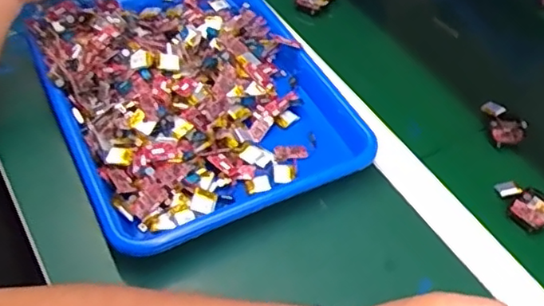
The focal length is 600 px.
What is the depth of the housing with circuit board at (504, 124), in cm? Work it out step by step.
Edge pixels: (486, 124), (528, 124)
Physical size ≈ 4.4 cm
Size in pixels = 528 − 486 = 42 px
Distance = focal length × physical size ÷ size in pixels = 600 × 4.4 ÷ 42 = 62.9 cm
